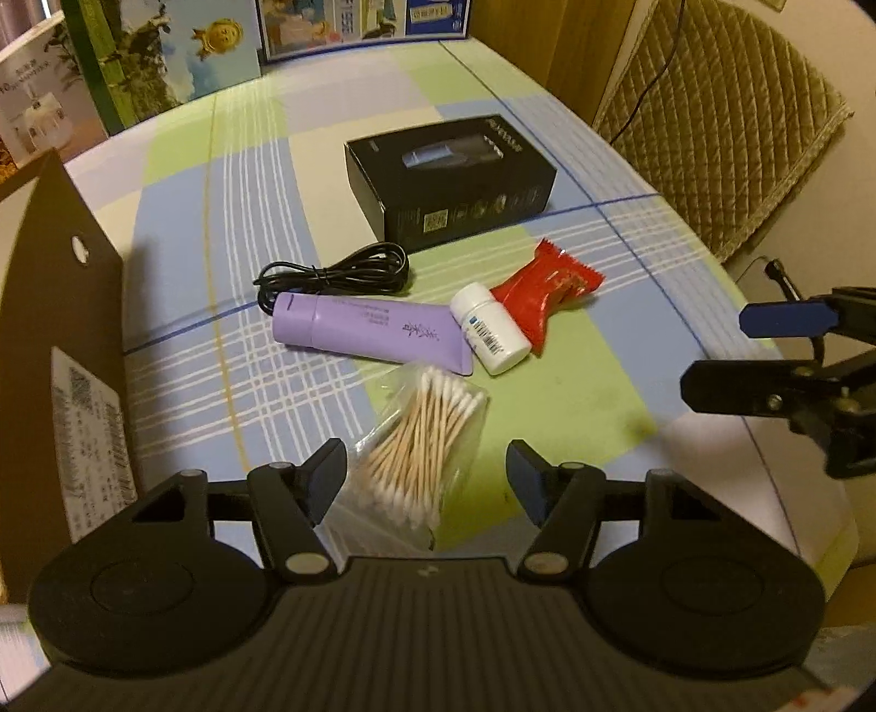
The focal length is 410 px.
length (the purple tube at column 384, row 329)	11 centimeters
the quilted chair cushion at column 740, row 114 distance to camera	45 centimeters
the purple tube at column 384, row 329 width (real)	3 centimeters
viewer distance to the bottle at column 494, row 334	21 centimeters
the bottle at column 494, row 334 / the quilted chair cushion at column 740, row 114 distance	68 centimeters
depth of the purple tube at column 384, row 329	22 centimeters
